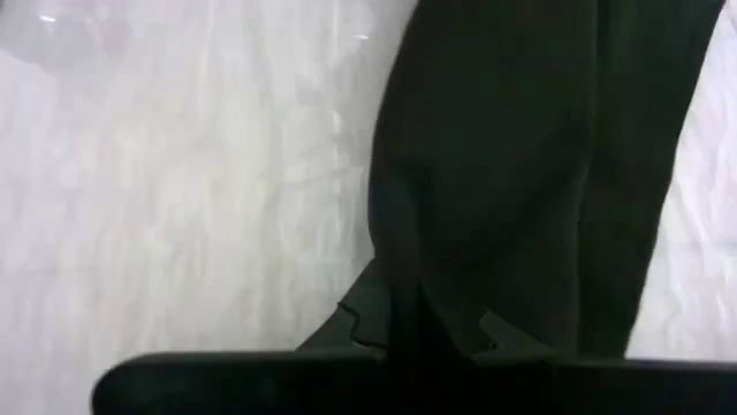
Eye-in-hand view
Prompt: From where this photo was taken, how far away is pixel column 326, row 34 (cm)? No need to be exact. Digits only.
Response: 15

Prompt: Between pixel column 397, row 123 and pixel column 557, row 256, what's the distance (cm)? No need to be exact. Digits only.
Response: 8

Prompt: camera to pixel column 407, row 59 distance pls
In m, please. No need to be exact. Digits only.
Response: 0.15

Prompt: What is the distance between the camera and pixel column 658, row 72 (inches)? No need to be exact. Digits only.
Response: 6

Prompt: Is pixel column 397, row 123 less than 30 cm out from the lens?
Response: Yes

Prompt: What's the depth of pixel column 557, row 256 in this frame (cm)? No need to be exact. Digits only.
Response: 14

